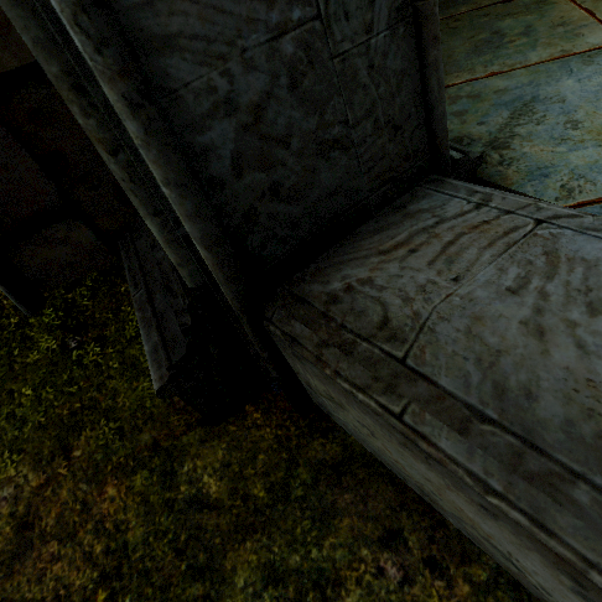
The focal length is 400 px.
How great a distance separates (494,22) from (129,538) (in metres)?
3.20

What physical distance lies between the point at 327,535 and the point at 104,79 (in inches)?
46.2

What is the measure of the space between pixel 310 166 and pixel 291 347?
430 mm

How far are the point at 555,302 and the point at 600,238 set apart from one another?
0.68 feet

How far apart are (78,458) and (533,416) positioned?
1.42m

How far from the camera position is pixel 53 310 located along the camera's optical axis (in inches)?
71.4

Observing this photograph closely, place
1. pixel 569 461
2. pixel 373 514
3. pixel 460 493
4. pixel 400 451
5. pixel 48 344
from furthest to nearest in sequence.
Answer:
1. pixel 48 344
2. pixel 373 514
3. pixel 400 451
4. pixel 460 493
5. pixel 569 461

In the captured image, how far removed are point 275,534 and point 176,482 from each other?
1.21 feet

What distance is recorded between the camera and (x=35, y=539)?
131 centimetres

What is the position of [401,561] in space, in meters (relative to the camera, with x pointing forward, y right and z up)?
(1.04, 0.26, -0.66)

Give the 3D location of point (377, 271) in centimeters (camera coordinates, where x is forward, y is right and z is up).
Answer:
(96, 19, 7)

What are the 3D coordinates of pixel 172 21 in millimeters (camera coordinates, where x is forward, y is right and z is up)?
(626, -205, 451)

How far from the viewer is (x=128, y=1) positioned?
586 mm

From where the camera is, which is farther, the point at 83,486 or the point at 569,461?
the point at 83,486

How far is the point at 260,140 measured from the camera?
2.65 feet

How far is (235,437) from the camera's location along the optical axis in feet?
4.51

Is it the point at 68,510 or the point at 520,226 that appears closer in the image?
the point at 520,226

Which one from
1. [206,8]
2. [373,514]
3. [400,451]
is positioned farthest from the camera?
[373,514]

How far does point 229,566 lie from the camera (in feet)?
3.77

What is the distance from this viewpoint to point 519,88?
1756 mm

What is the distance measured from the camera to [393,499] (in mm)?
1141

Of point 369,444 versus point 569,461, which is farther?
point 369,444

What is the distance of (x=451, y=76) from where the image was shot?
205 cm
